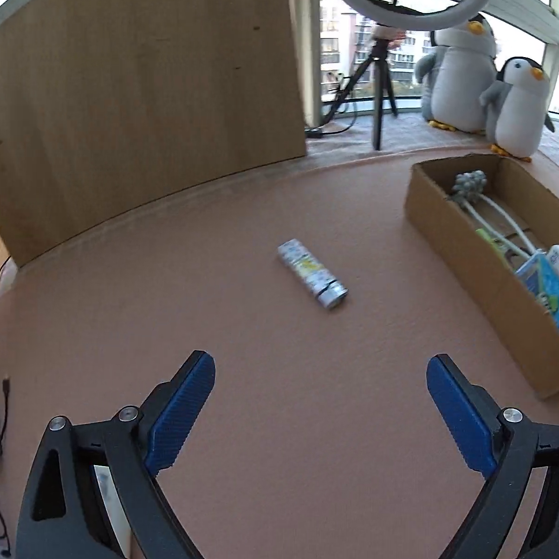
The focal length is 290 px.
In this picture, the cardboard box near 459,254 is positioned, with respect to the wooden board near 134,96, to the right.
For the cardboard box near 459,254 to get to the small patterned tube, it must be dragged across the image to the left.
Vertical direction in the photo, the small patterned tube to the wooden board near 134,96: up.
Toward the cardboard box near 459,254, the wooden board near 134,96 must move in the image in this vertical direction: down.
